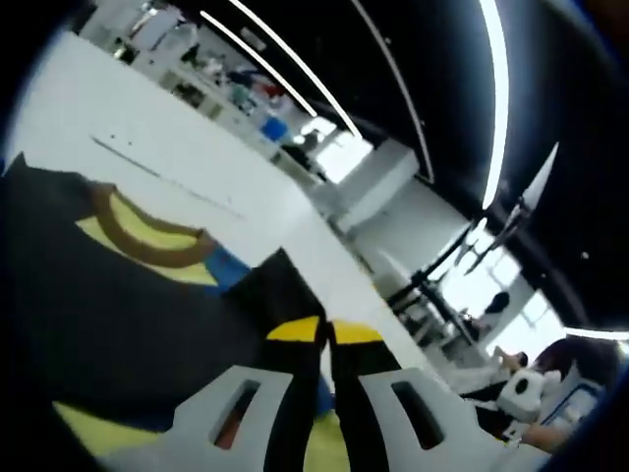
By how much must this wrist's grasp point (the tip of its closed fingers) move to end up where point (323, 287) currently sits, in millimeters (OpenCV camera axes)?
(4, 47, 225)

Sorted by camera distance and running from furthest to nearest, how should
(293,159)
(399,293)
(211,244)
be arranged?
(293,159), (399,293), (211,244)

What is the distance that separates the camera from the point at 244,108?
4.584m

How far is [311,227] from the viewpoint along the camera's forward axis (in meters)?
0.589

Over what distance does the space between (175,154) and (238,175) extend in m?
0.183

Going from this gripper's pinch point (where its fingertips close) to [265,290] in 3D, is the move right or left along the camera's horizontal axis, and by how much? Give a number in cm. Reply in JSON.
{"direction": "left", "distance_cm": 4.3}

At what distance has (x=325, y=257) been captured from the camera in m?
0.488

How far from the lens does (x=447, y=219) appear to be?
4.035 metres

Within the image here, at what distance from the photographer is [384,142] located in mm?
4441

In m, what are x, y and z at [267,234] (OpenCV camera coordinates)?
(-0.092, 0.006, 0.341)

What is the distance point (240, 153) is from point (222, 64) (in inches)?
214.56

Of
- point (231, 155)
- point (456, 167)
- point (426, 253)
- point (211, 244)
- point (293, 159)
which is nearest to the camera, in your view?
point (211, 244)

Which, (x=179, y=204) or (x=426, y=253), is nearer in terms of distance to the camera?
(x=179, y=204)

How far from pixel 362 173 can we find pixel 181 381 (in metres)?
4.533

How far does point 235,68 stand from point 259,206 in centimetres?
595.3

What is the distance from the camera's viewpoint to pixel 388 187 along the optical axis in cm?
420.2

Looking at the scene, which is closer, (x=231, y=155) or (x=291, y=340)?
(x=291, y=340)

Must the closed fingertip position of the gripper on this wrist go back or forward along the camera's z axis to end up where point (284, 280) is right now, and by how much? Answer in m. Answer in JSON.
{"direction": "forward", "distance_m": 0.027}

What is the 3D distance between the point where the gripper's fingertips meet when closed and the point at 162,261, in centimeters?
12.9

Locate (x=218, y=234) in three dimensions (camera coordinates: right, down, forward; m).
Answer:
(-0.126, 0.005, 0.231)

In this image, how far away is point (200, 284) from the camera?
0.149m

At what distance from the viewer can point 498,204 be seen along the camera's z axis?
9.130 feet

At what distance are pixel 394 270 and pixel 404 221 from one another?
279.6cm

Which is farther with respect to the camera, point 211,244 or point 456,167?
point 456,167

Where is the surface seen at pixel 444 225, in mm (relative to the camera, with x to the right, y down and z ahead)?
(2675, -112, 4028)

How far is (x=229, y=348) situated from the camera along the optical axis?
12.4 centimetres

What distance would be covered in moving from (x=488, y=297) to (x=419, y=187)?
3032 mm
